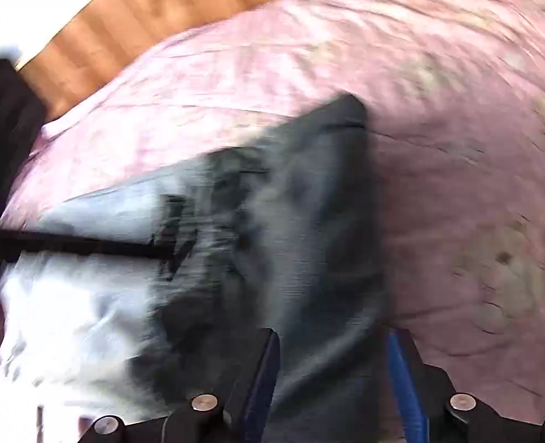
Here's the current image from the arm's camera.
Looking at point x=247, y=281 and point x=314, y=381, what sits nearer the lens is point x=314, y=381.
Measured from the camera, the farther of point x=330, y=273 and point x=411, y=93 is point x=411, y=93.
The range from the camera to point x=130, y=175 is 486 mm.
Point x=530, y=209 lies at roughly 182 mm from the camera.
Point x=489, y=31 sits 286 mm from the camera.
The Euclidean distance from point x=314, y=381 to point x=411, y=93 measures 268 mm.
